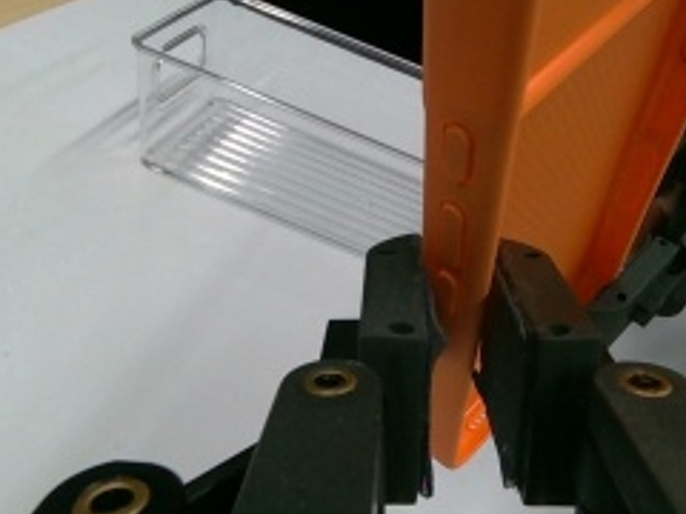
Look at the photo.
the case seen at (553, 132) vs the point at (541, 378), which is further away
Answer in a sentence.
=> My answer is the case seen at (553, 132).
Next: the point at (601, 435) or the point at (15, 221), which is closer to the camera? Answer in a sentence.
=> That's the point at (601, 435).
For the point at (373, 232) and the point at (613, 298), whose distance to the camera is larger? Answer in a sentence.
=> The point at (373, 232) is the farther one.
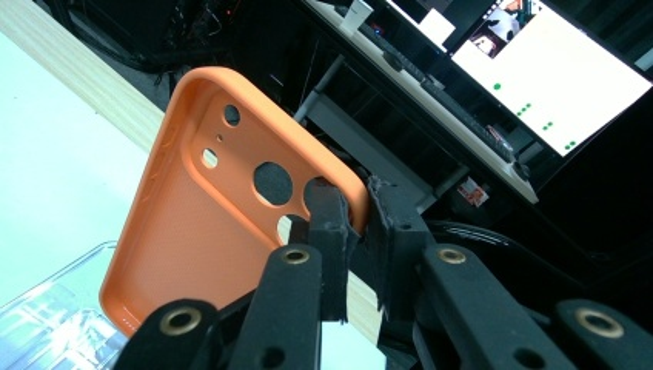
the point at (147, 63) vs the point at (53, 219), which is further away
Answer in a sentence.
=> My answer is the point at (147, 63).
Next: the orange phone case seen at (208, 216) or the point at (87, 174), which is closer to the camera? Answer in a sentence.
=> That's the orange phone case seen at (208, 216).
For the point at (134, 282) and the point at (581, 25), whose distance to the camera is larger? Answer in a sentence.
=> The point at (581, 25) is the farther one.
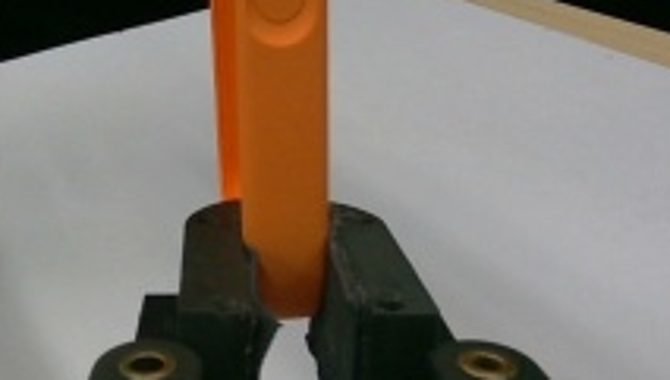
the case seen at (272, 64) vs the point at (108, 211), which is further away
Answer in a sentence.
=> My answer is the point at (108, 211).
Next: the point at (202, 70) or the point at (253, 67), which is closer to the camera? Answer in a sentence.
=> That's the point at (253, 67).
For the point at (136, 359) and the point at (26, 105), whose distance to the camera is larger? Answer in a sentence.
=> The point at (26, 105) is the farther one.
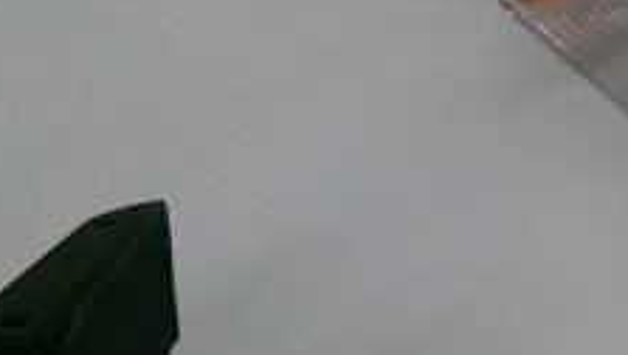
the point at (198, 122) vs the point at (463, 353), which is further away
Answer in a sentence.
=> My answer is the point at (198, 122).
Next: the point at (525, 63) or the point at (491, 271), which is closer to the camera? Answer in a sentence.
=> That's the point at (491, 271).
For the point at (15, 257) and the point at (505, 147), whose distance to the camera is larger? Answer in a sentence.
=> The point at (505, 147) is the farther one.
